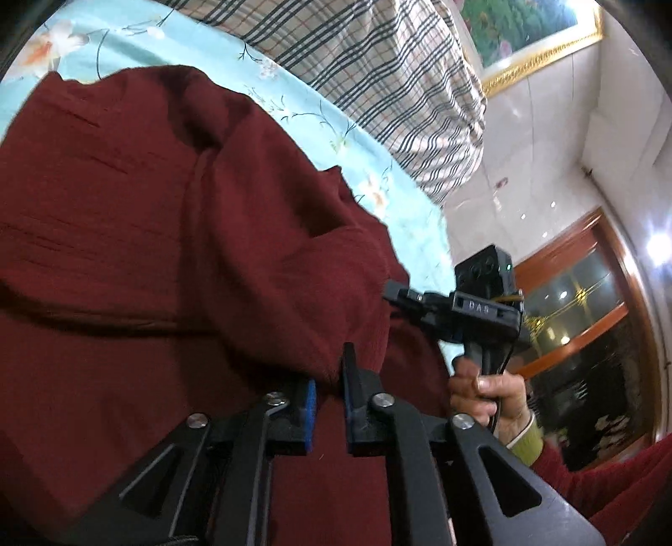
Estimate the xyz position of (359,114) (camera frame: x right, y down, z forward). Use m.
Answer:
(0.063, -0.369, 0.481)

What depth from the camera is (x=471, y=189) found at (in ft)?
4.645

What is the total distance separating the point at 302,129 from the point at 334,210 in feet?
0.751

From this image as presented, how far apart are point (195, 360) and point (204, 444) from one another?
0.236ft

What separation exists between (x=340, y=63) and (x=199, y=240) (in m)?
0.446

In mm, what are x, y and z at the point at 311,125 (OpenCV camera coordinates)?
(-31, -260, 375)

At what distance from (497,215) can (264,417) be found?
6.512 feet

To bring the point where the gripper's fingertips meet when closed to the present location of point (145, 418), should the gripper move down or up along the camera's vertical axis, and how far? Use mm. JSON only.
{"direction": "down", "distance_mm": 30}

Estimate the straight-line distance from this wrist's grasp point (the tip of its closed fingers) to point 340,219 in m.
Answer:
0.120

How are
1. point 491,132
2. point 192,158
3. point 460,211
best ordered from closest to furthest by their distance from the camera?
point 192,158
point 491,132
point 460,211

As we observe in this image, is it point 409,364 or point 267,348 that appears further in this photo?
point 409,364

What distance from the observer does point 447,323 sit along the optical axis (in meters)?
0.244

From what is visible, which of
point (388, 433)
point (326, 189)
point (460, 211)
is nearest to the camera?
point (388, 433)

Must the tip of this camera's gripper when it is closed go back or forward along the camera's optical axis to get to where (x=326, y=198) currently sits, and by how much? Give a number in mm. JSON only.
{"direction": "forward", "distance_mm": 76}

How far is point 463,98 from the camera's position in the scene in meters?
0.538

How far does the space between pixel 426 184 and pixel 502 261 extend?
660mm

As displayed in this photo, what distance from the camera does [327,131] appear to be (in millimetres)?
412

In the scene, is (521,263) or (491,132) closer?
(491,132)

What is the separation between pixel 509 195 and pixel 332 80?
5.317 feet

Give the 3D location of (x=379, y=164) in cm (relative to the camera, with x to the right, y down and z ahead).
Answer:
(11.5, -27.5, 55.8)

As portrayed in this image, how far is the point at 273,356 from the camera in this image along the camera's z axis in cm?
11.1

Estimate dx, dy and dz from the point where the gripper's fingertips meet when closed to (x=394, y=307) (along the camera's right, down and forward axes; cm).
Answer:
(6.4, -1.0, 12.2)

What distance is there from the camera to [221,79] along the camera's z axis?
0.751 ft

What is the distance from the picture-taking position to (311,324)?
0.122 meters

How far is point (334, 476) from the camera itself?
14.7 cm

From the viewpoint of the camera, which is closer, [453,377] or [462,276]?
[453,377]

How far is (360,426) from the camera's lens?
0.243ft
